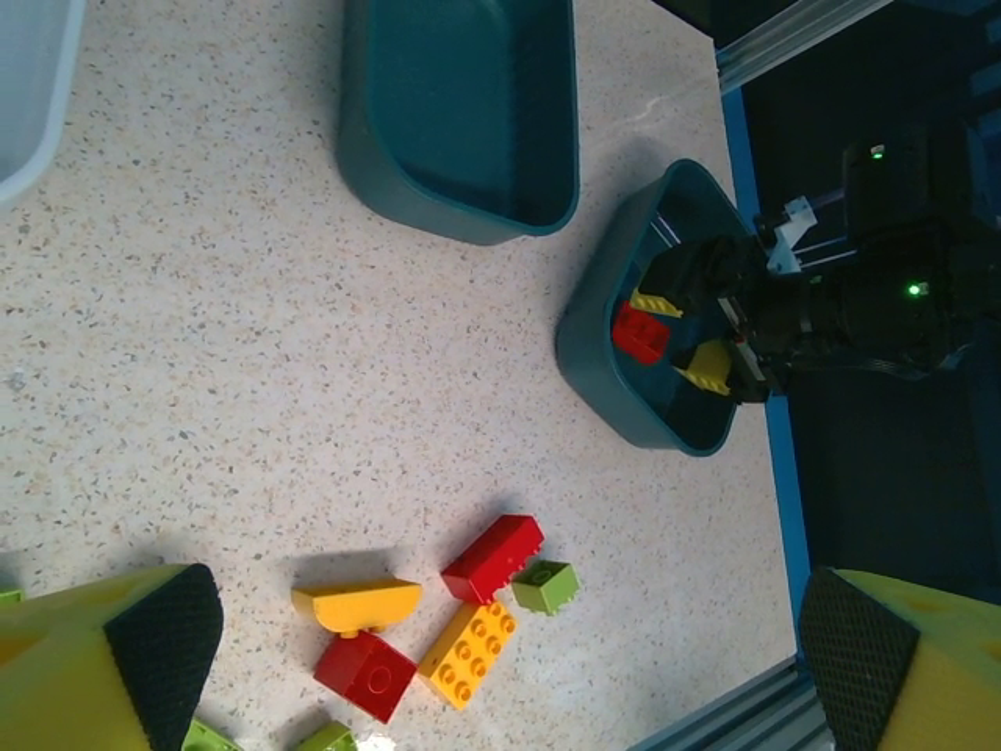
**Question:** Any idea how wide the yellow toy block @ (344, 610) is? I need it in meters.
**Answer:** Approx. 0.024 meters.

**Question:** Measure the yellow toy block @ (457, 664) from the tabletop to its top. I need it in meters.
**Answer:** Approx. 0.024 meters.

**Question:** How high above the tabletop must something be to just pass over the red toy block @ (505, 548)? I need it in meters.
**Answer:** Approx. 0.031 meters.

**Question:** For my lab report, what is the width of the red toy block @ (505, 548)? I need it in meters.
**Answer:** Approx. 0.033 meters.

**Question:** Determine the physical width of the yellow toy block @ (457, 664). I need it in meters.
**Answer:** Approx. 0.037 meters.

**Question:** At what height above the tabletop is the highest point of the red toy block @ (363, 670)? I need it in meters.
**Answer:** Approx. 0.042 meters.

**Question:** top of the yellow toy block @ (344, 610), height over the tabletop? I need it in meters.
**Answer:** Approx. 0.032 meters.

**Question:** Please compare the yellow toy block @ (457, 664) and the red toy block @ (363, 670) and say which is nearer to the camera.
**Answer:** The red toy block.

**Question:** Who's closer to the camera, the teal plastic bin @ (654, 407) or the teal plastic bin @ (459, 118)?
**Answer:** The teal plastic bin @ (459, 118).

